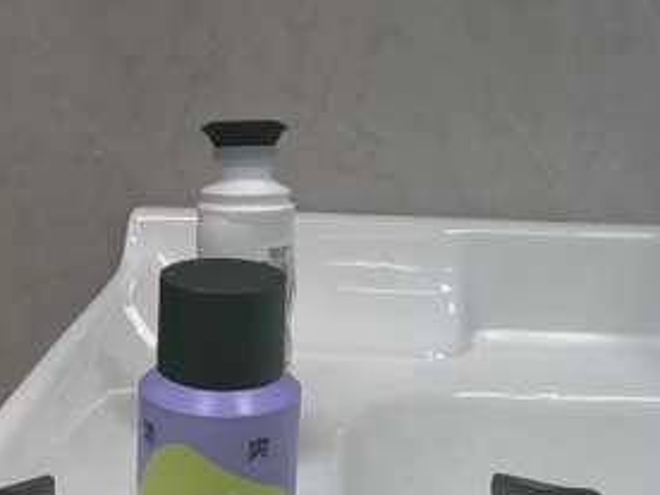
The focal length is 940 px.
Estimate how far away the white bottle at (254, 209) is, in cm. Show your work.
True size ≈ 3.9 cm
Edges: (197, 209), (295, 209)
Apparent size = 295 - 197 = 98 px
Depth = focal length × true size / apparent size = 940 × 3.9 / 98 = 37.4 cm
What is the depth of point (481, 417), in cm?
48.9
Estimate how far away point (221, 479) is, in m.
0.230
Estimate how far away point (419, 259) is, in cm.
56.8
